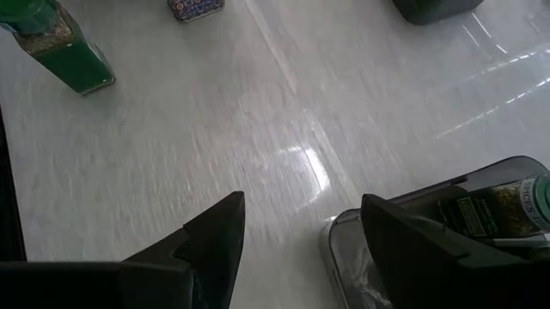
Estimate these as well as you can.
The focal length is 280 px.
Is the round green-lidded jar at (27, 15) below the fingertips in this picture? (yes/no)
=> No.
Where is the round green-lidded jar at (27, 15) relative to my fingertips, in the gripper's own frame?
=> Left by 213 mm; up by 83 mm; forward by 152 mm.
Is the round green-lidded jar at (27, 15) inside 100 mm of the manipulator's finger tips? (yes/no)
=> No.
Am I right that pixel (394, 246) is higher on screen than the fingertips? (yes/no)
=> No.
